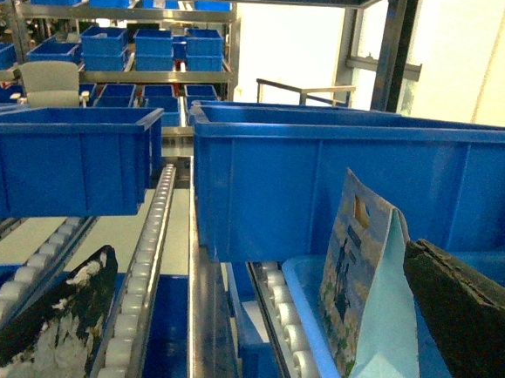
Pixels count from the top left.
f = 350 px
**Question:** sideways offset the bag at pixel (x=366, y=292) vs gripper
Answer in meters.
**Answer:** right by 0.089 meters

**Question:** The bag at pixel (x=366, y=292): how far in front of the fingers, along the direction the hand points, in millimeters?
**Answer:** about 101 millimeters

